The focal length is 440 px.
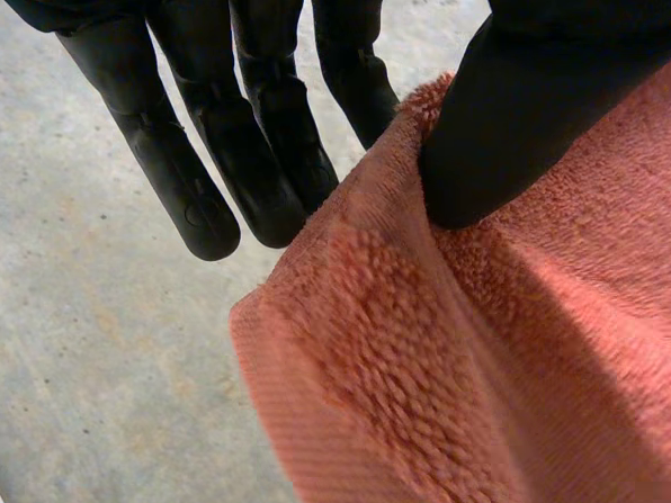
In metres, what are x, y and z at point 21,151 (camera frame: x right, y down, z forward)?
(-0.513, -0.164, 0.710)

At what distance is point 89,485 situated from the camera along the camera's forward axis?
1.999ft

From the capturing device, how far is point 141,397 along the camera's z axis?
64.8 cm

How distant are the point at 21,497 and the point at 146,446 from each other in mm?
168

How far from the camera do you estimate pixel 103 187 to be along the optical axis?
28.23 inches

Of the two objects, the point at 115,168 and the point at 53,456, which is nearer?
the point at 53,456

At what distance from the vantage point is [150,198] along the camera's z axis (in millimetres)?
725

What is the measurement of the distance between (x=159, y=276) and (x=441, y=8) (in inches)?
30.80

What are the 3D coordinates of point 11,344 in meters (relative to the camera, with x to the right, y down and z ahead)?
(-0.475, 0.138, 0.637)

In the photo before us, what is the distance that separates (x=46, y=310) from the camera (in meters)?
0.656

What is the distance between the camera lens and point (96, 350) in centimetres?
65.4

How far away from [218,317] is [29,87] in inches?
20.25

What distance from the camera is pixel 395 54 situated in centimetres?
87.8

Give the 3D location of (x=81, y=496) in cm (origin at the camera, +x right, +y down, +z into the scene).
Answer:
(-35.3, 34.2, 60.5)

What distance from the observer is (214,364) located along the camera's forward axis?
67.7 centimetres

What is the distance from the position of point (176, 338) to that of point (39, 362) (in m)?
0.194

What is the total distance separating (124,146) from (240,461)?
0.544 m

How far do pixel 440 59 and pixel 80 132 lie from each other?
0.688 meters

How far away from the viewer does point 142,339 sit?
26.32 inches
